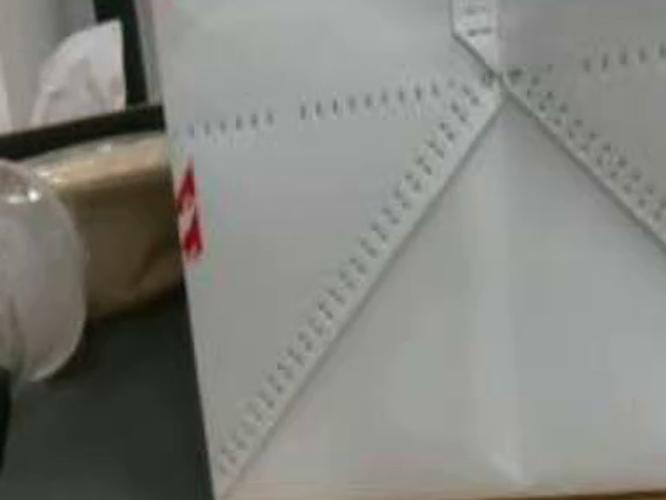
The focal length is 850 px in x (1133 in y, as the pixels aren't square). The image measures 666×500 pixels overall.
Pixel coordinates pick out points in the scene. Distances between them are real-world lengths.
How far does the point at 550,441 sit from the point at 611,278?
0.125 ft

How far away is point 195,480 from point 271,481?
5.0 cm

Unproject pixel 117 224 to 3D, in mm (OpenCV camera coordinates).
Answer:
(-119, -10, 459)

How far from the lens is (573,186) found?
229mm

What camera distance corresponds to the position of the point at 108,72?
83.4cm

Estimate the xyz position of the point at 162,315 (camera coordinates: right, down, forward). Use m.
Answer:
(-0.099, 0.029, 0.478)

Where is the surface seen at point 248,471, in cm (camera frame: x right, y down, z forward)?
(-2.6, 5.2, 25.6)

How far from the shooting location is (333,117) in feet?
0.772

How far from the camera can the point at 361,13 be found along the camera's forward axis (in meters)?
0.231

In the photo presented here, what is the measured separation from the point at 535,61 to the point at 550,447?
3.15 inches

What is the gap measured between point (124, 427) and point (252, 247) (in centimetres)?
13.4

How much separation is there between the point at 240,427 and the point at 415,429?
0.174ft

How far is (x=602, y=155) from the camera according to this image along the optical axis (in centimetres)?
22.7

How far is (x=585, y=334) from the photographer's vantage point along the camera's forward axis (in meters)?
0.233

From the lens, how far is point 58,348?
38.1cm

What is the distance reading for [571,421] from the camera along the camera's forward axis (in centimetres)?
23.7

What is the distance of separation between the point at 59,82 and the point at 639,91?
722 millimetres

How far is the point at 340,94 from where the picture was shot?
0.769ft
